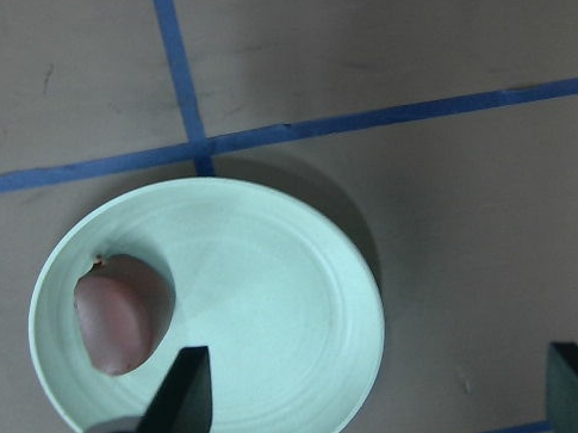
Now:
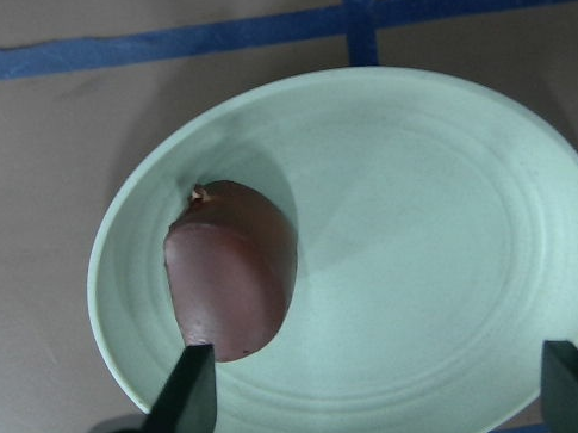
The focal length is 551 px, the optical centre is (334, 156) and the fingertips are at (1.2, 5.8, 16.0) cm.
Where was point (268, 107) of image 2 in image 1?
[144, 204]
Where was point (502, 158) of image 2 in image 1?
[303, 233]
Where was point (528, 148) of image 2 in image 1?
[316, 226]
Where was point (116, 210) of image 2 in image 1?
[46, 271]
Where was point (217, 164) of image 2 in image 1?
[116, 242]
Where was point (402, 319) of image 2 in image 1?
[258, 354]
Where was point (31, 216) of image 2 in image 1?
out of view
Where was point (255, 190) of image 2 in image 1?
[142, 260]
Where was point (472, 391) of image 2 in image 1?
[318, 414]
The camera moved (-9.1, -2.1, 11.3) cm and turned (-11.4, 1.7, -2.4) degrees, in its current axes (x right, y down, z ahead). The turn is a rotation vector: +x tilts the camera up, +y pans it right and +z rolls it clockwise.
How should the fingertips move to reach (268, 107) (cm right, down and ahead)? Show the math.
Match in image 1: (144, 204)
Lens distortion: small
With the camera's turn undone = (144, 204) rotated by (11.4, -1.7, 2.4) degrees = (125, 85)
Shift in x = 125 - 268 = -143 px
Pixels from centre = 125 - 334 = -209 px
Depth = (focal length * move right - pixels from centre * move ahead) / shift = (551 * (-9.1) - (-209) * 11.3) / (-143) = (-5014.1 - (-2361.7)) / (-143) = -2652.4 / (-143) = 18.5 cm
Right of the camera = (x - centre x) * depth / focal length = (268 - 334) * 18.5 / 551 = -2.2 cm
Down from the camera = (y - centre y) * depth / focal length = (107 - 156) * 18.5 / 551 = -1.6 cm
From the fingertips = (right, down, depth) - fingertips = (-2.2, -1.6, 18.5) - (1.2, 5.8, 16.0) = (-3.4, -7.4, 2.5) cm
Is that point where the fingertips would close? no
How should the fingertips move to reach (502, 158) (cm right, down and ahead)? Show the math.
Match in image 1: (303, 233)
Lens distortion: small
With the camera's turn undone = (303, 233) rotated by (11.4, -1.7, 2.4) degrees = (286, 121)
Shift in x = 286 - 502 = -216 px
Pixels from centre = 286 - 334 = -48 px
Depth = (focal length * move right - pixels from centre * move ahead) / shift = (551 * (-9.1) - (-48) * 11.3) / (-216) = (-5014.1 - (-542.4)) / (-216) = -4471.7 / (-216) = 20.7 cm
Right of the camera = (x - centre x) * depth / focal length = (502 - 334) * 20.7 / 551 = 6.3 cm
Down from the camera = (y - centre y) * depth / focal length = (158 - 156) * 20.7 / 551 = 0.1 cm
From the fingertips = (right, down, depth) - fingertips = (6.3, 0.1, 20.7) - (1.2, 5.8, 16.0) = (5.1, -5.7, 4.7) cm
Is that point where the fingertips would close? no
